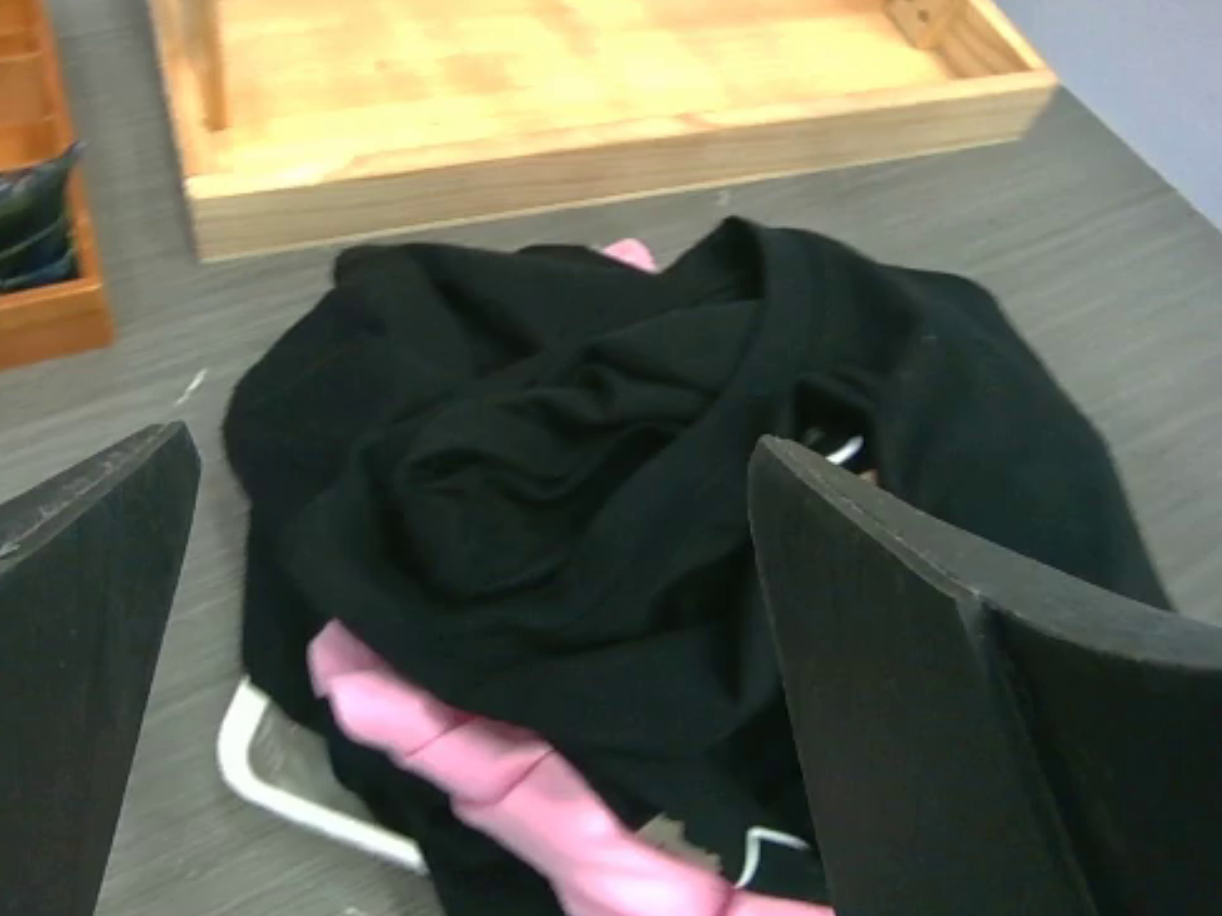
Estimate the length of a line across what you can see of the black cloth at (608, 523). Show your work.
Physical span ≈ 26.3 cm
Endpoints: (307, 725), (969, 283)
Apparent span = √((969 − 307)² + (725 − 283)²) = 796 px
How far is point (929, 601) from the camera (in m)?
0.091
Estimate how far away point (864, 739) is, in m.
0.105
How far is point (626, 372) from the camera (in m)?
0.286
